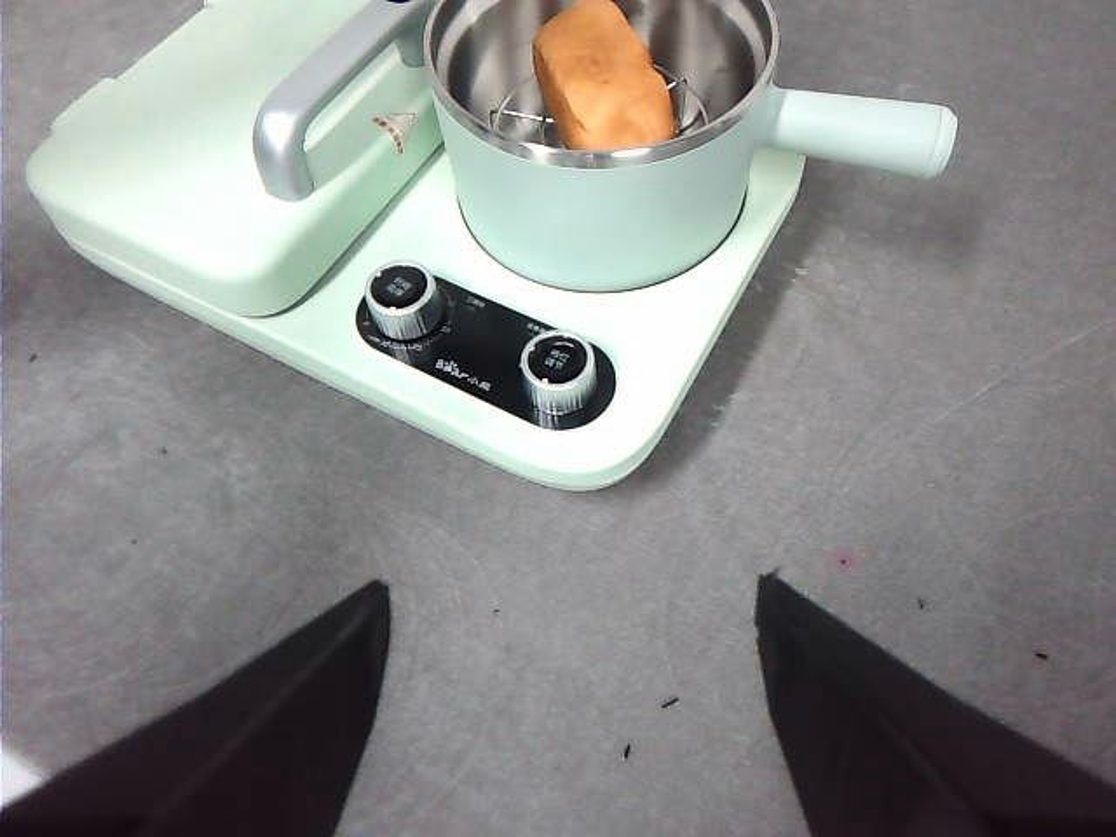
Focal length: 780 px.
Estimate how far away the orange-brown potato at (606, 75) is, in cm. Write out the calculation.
True size: about 5.1 cm
Edges: (545, 97), (651, 59)
Apparent size = sqrt((651 - 545)^2 + (97 - 59)^2) = 113 px
Distance from the camera = focal length * true size / apparent size = 780 * 5.1 / 113 = 35.2 cm
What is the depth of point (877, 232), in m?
0.471
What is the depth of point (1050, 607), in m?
0.357
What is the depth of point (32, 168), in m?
0.400
